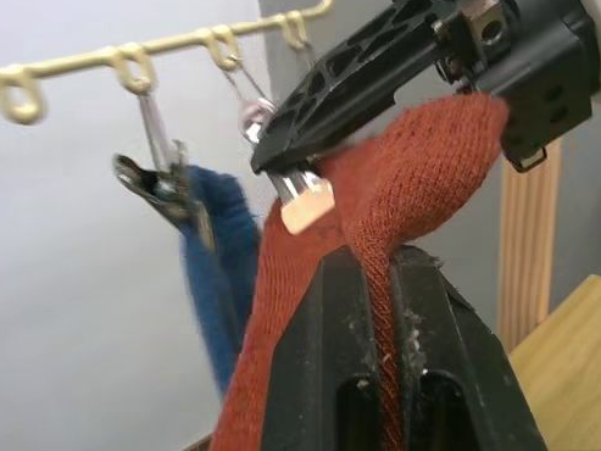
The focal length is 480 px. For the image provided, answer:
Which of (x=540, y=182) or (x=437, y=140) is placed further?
(x=540, y=182)

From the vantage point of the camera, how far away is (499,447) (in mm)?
55

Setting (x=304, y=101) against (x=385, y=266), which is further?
(x=304, y=101)

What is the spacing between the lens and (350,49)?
149 millimetres

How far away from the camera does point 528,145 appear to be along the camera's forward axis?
0.508 feet

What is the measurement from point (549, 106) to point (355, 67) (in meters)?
0.062

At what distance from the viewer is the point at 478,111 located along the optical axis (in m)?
0.099

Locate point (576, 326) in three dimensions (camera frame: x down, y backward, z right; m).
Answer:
(0.088, -0.397, 0.243)

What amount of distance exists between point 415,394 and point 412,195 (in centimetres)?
4.0

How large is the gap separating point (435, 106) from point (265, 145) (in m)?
0.068

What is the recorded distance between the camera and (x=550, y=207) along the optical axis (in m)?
0.382

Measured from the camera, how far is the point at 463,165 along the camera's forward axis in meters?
0.091

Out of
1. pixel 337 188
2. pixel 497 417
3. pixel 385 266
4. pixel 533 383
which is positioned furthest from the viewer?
pixel 533 383

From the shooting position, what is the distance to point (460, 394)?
0.196 feet

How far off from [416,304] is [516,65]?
0.097 m

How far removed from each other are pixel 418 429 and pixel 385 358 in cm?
1.2

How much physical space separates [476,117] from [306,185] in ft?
0.204

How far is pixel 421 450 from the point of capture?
0.202 ft

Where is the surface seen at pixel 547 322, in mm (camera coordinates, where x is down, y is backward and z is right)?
(87, -410, 224)

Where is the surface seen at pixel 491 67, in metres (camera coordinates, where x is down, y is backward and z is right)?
(-0.048, -0.138, 0.057)

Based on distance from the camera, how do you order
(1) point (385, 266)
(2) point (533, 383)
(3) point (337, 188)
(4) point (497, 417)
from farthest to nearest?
(2) point (533, 383) → (3) point (337, 188) → (1) point (385, 266) → (4) point (497, 417)

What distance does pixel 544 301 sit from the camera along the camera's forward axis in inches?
16.62

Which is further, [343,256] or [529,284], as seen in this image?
[529,284]
